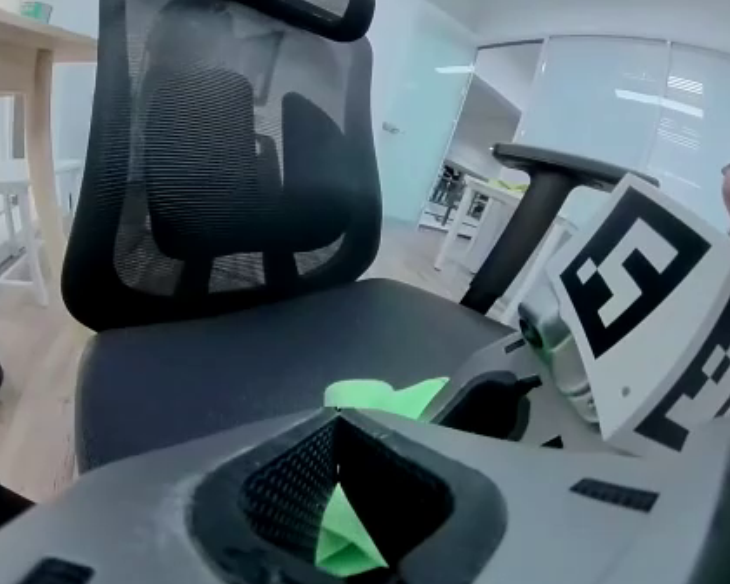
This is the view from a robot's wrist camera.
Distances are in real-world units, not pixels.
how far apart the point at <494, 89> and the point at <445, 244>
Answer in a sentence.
The straight-line distance between the point at <494, 89> and the point at <445, 244> is 238 cm.
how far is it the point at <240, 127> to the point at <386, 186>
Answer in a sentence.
The point at <386, 186> lies at a distance from the point at <240, 127> of about 276 cm.
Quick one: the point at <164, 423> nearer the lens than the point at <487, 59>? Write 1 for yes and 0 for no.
1
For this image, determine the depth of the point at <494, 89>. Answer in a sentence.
The depth of the point at <494, 89> is 265 cm.
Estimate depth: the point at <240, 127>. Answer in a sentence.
The photo places the point at <240, 127> at a depth of 25 cm.
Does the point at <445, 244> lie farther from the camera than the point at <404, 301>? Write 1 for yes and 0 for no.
1
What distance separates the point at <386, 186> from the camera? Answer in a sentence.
The point at <386, 186> is at a depth of 281 cm.
